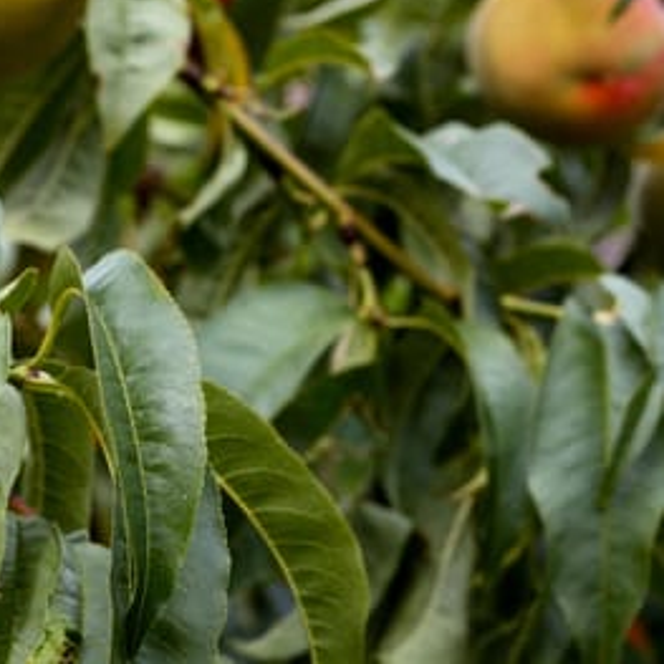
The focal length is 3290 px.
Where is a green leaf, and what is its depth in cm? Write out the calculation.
Pixel: (145, 430)
Edge pixels: (130, 253), (140, 642)
Apparent size = sqrt((140 - 130)^2 + (642 - 253)^2) = 389 px
True size: about 8.4 cm
Depth = focal length * true size / apparent size = 3290 * 8.4 / 389 = 71.0 cm
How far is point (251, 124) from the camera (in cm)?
100.1
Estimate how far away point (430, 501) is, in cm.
94.6
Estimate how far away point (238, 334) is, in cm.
92.6
